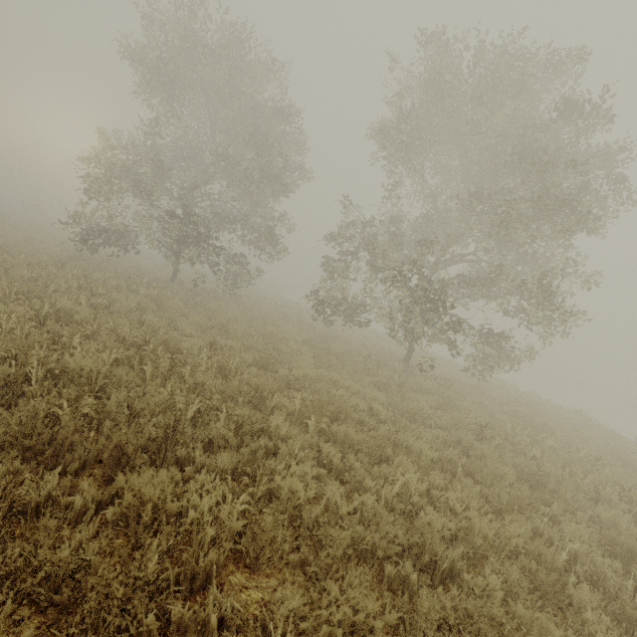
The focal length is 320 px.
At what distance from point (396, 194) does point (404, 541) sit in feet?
41.6

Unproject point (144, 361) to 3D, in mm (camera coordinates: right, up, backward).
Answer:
(-3123, -778, -5727)

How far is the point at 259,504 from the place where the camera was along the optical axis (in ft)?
11.6

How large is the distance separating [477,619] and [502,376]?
3441 centimetres

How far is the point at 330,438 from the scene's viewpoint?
19.3ft

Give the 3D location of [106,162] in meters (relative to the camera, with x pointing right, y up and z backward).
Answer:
(-10.45, 7.70, -15.74)

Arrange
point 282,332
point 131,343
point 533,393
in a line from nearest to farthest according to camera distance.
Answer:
point 131,343 < point 282,332 < point 533,393

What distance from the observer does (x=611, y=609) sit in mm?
3754

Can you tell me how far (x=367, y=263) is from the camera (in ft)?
50.6

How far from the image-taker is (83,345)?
552 centimetres

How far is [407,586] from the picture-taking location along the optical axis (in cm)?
341

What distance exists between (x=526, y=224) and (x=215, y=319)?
38.0ft

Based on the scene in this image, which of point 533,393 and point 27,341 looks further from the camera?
point 533,393

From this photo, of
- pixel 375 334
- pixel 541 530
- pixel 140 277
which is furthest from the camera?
pixel 375 334

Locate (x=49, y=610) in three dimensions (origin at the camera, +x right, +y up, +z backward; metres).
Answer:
(-1.59, -1.73, -1.88)

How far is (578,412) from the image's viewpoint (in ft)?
60.1

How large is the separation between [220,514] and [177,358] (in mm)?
3855

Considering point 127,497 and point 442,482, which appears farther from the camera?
point 442,482

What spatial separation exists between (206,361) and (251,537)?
4313 millimetres

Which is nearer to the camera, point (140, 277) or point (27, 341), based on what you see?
point (27, 341)

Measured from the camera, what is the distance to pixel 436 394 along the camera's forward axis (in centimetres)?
1140

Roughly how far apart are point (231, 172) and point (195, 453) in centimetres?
1537
